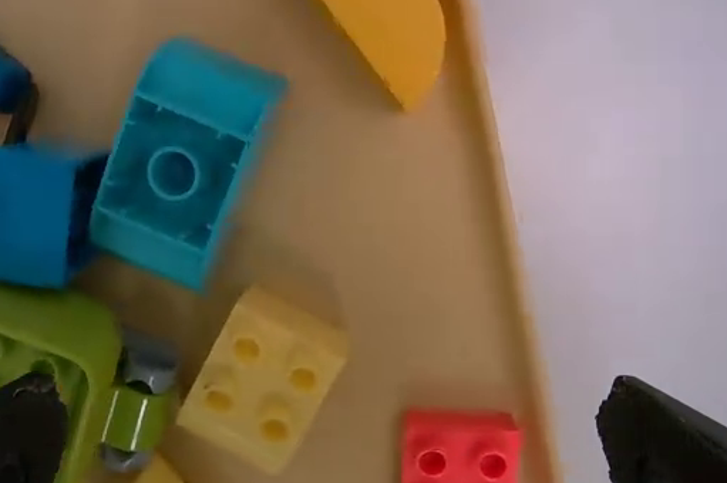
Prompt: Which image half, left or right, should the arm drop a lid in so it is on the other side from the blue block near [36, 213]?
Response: right

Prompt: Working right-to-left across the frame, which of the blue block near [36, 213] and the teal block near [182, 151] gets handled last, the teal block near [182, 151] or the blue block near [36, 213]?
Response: the blue block

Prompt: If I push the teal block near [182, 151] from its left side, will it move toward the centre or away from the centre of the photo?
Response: toward the centre

